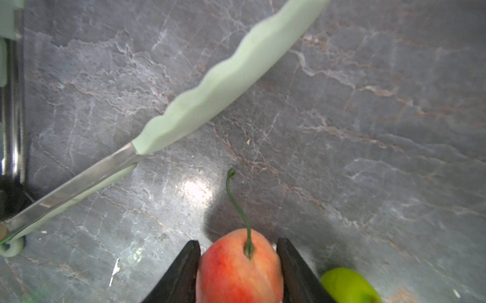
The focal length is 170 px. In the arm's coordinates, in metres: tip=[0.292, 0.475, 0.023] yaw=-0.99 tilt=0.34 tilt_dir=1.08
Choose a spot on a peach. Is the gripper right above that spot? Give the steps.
Peach: pixel (235, 278)
Where the gripper would land: (235, 247)
Error right in the image ≈ 0.005 m
Error up in the image ≈ 0.008 m (measured parallel to the ground, though from here the point appears below the landing spot)
Image right, in the arm's axes = (cos(yaw), sin(yaw)) = (cos(-0.99), sin(-0.99)) = (0.549, -0.836)
Image up, in the arm's axes = (-sin(yaw), cos(yaw)) = (0.836, 0.549)
Move = error right × image right + error up × image up = 0.005 × (0.549, -0.836) + 0.008 × (0.836, 0.549) = (0.009, 0.000) m
New position = tip + move = (0.292, 0.475) + (0.009, 0.000) = (0.301, 0.475) m
Distance to move = √(0.009² + 0.000²) = 0.009 m
Lined up (within 0.02 m)? 0.009 < 0.02, so yes
